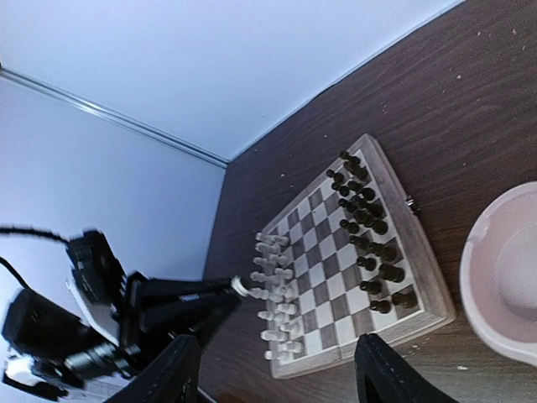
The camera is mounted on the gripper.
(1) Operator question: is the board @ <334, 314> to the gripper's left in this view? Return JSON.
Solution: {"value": false}
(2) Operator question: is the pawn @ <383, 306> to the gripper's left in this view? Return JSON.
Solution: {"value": false}
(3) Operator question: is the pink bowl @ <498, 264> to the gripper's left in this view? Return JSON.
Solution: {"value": false}
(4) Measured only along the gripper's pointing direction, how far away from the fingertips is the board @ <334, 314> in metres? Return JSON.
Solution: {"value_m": 0.189}
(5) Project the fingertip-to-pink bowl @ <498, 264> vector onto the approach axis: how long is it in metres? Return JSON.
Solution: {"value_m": 0.105}
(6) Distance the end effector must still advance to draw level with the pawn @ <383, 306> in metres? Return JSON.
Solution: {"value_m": 0.141}
